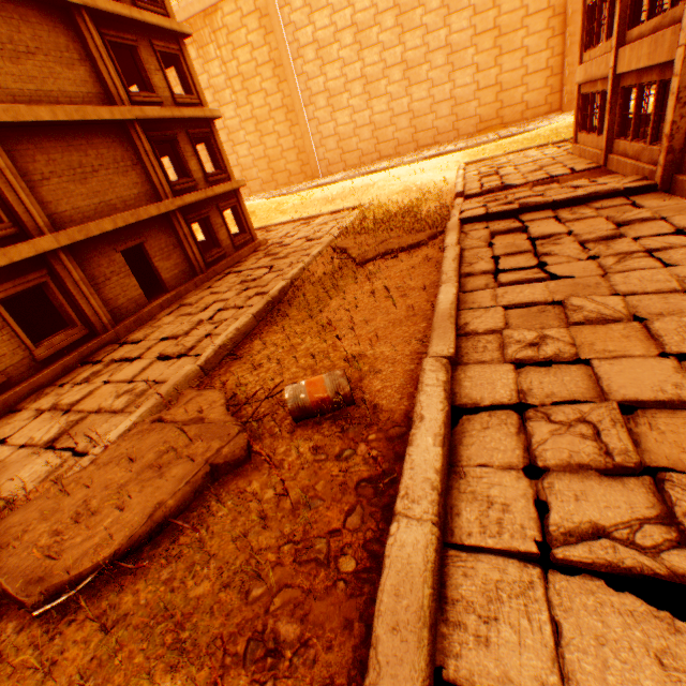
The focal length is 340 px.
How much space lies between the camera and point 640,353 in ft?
13.4

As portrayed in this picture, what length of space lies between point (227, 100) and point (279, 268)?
3616cm

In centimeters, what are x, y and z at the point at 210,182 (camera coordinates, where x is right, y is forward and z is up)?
(-622, 1612, 753)

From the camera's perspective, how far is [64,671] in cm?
262

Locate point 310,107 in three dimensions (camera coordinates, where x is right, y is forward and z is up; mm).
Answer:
(-3491, 36625, 25122)

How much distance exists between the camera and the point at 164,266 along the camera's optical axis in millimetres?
13469

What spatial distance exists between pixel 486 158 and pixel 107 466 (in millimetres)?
25394

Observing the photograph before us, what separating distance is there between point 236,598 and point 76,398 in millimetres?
7450

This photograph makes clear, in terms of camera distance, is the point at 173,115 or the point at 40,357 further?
the point at 173,115

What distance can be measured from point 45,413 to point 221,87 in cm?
4302

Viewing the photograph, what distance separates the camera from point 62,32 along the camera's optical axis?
10.6 meters

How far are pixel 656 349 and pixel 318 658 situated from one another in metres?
4.69

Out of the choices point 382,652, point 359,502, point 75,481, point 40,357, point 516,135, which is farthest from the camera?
point 516,135

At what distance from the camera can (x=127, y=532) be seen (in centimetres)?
347

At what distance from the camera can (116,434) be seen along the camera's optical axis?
19.9ft

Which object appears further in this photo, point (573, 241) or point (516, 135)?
point (516, 135)

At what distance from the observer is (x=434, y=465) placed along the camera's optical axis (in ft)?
10.7

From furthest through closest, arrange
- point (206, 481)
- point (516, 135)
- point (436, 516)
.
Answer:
point (516, 135)
point (206, 481)
point (436, 516)

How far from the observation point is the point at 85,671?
2.57m

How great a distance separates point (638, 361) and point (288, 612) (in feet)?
14.5

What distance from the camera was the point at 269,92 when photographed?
36969 millimetres

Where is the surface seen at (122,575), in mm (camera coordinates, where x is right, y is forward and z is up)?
(-2117, 3297, -2231)
